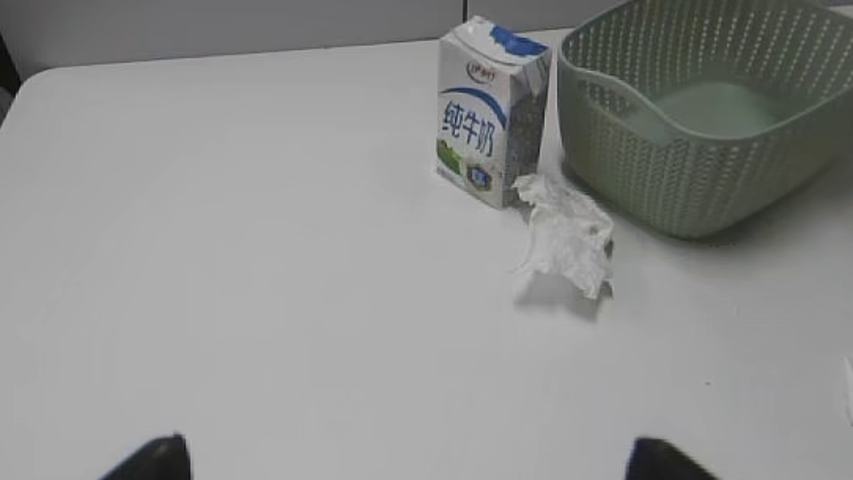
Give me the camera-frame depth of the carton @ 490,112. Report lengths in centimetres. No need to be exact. 49 centimetres
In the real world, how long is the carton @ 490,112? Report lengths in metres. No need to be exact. 0.11 metres
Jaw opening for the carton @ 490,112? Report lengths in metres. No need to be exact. 0.07 metres
